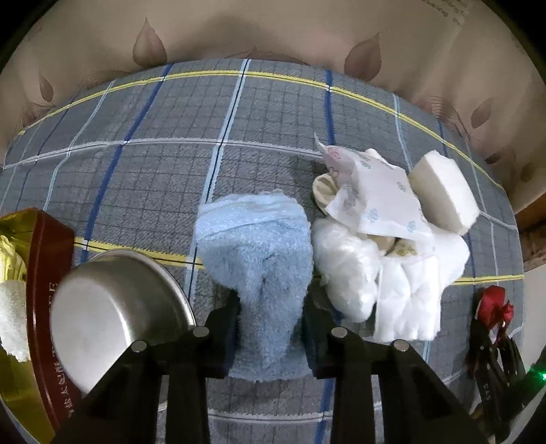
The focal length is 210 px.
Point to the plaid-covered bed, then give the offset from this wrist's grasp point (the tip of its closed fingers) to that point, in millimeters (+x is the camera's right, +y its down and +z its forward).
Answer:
(143, 170), offset (-110, -91, 23)

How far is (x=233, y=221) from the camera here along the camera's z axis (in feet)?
0.371

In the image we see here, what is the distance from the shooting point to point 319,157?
0.177 meters

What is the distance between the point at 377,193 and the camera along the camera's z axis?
0.110m

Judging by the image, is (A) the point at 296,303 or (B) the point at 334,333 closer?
(B) the point at 334,333

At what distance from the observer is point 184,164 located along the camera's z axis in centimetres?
16.0

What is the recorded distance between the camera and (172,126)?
0.171 m

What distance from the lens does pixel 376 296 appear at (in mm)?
115

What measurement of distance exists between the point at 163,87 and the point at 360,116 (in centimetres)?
24.0

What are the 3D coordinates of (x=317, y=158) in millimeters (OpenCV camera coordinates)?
(43, -69, 176)

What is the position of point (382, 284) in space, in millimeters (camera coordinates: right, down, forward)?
(71, 31, 115)

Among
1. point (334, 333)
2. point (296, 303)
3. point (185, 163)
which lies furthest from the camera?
point (185, 163)

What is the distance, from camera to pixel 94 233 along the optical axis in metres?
0.132

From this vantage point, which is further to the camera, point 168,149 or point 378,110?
point 378,110

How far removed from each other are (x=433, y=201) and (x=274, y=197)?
0.442 ft

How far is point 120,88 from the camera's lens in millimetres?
183

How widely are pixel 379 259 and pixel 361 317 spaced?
0.038 metres

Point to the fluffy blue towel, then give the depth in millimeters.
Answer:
[257,252], 108 millimeters

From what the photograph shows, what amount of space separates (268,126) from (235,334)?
17.8 centimetres
